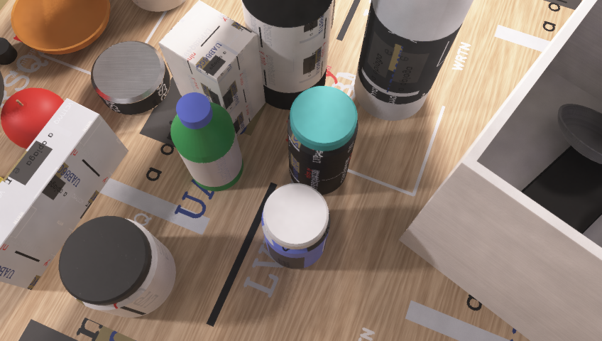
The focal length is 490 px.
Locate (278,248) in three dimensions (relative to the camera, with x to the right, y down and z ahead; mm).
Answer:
(-20, 70, 446)

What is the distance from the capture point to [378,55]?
1.596 feet

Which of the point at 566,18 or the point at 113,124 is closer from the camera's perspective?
the point at 113,124

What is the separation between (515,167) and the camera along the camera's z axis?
562mm

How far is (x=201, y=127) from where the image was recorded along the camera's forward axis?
0.439 m

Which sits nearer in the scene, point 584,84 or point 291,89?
point 291,89

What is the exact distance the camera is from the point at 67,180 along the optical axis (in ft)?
1.587

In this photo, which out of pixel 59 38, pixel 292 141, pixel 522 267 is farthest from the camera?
pixel 59 38

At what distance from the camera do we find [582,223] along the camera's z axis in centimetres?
53.0

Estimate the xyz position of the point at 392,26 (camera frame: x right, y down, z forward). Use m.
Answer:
(0.082, -0.128, 0.438)

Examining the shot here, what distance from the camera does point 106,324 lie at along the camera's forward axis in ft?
1.639

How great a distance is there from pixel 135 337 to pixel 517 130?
0.479 m

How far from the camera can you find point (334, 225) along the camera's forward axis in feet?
1.768

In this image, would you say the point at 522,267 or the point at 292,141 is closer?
the point at 522,267

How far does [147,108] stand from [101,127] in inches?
3.43

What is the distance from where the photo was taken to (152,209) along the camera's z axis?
1.784ft

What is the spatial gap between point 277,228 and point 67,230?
245 millimetres

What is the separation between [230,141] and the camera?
472 millimetres

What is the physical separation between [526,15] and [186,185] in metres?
0.483

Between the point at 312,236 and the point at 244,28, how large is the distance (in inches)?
8.16

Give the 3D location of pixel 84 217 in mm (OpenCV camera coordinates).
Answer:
(-237, 52, 540)

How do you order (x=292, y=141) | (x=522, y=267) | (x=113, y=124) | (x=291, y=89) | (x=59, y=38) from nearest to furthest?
(x=522, y=267)
(x=292, y=141)
(x=291, y=89)
(x=113, y=124)
(x=59, y=38)

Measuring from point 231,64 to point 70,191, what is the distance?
21.0 cm
